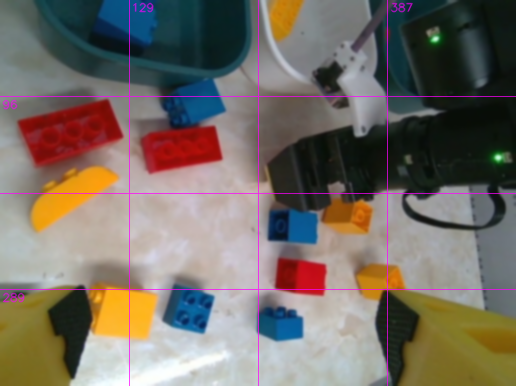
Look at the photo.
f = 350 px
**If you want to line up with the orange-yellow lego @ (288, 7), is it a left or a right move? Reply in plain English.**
Right, as far as I can tell.

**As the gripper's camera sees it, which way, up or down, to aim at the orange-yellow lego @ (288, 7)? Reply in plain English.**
Direction: up.

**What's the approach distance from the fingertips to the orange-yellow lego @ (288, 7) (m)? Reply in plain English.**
Estimated 0.358m.

